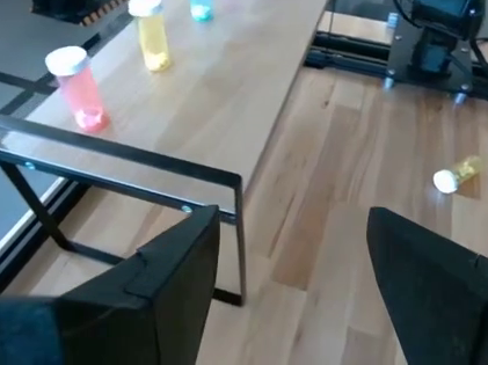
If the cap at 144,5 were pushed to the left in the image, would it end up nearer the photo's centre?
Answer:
no
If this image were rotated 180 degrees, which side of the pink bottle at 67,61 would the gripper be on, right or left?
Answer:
left
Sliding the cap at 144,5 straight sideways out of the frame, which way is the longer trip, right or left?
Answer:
right
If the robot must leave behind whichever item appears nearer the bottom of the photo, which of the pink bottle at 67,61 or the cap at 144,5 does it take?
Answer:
the cap
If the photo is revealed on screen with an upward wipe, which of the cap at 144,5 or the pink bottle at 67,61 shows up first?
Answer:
the pink bottle
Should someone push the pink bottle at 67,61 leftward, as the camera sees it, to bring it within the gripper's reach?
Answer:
no
